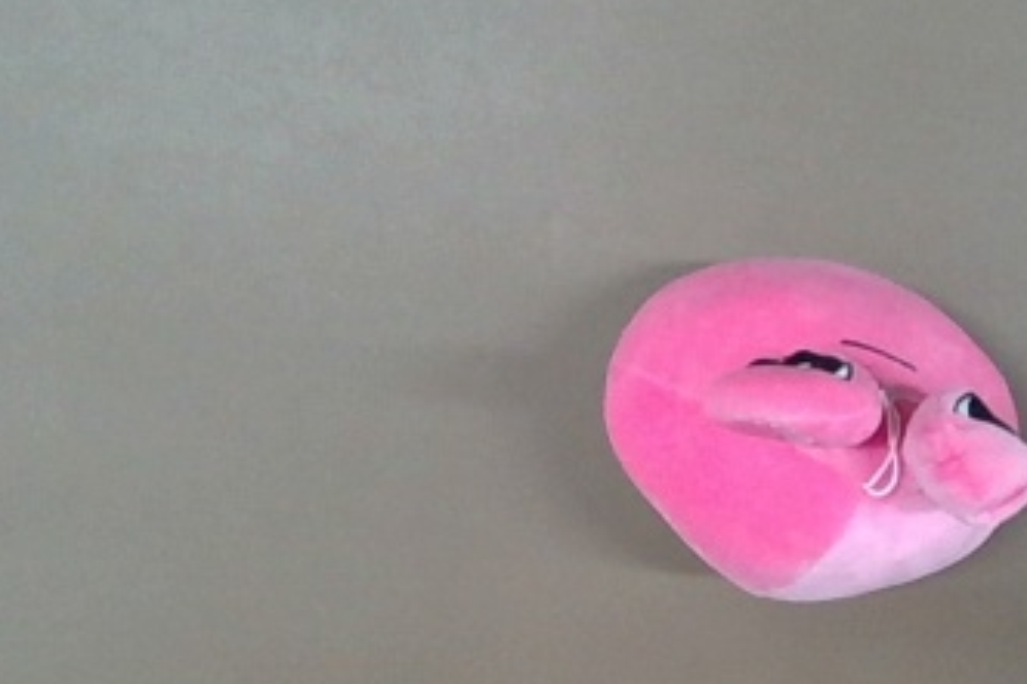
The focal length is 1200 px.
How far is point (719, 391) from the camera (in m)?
0.441
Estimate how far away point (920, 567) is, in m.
0.509
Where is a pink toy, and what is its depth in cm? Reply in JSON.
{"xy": [805, 416], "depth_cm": 41.7}
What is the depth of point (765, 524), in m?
0.492
